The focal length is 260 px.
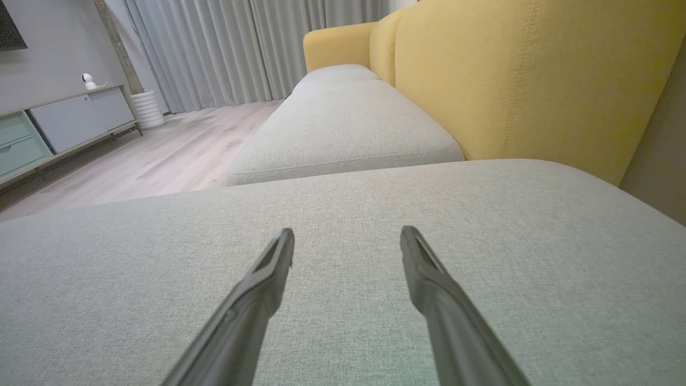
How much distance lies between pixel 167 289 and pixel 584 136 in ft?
2.214

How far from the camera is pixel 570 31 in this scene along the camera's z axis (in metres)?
0.385

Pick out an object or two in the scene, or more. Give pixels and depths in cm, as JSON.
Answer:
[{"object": "low cabinet", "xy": [81, 118], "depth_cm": 194.7}]

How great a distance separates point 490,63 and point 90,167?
8.590ft

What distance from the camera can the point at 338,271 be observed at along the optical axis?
0.223m

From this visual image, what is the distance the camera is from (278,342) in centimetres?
17.8

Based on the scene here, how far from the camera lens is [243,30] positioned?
3.048 metres

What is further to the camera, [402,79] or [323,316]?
[402,79]

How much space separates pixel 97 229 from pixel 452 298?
447 millimetres

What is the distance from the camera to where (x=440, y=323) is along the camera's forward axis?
70 millimetres

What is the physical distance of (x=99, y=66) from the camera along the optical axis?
96.58 inches

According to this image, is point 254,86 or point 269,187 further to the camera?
point 254,86

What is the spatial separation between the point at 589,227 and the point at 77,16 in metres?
3.808

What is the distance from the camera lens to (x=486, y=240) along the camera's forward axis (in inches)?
9.49

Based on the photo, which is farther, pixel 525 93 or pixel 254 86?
pixel 254 86

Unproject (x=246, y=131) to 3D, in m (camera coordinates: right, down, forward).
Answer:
(-0.826, -0.705, 2.230)

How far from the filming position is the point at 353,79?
1.413 meters

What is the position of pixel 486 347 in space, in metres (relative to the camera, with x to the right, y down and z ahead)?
(0.032, 0.030, 0.059)
